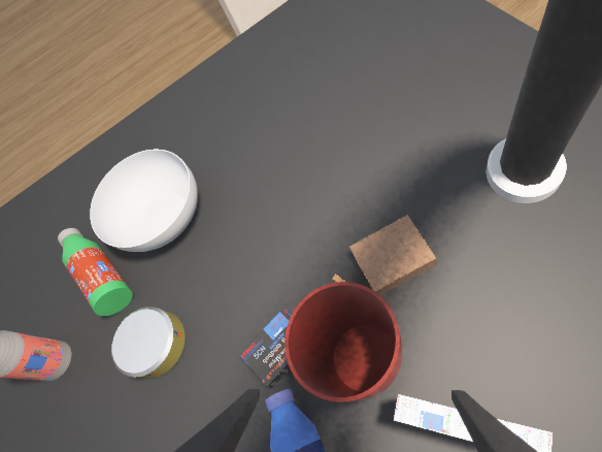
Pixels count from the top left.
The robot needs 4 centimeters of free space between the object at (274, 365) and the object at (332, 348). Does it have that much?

No

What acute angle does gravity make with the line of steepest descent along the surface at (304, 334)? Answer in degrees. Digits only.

2

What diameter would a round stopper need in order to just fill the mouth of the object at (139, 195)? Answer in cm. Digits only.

15

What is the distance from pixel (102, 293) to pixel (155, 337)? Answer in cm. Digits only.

10

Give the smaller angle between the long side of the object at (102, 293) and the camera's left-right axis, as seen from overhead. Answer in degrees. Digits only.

48

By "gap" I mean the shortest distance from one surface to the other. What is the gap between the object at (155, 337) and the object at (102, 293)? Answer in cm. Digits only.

4

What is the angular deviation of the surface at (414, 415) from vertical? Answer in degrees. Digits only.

90

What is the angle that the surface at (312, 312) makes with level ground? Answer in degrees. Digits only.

88

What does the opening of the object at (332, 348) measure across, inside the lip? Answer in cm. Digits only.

9

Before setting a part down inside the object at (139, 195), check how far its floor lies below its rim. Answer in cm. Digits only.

6

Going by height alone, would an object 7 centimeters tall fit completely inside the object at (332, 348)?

Yes

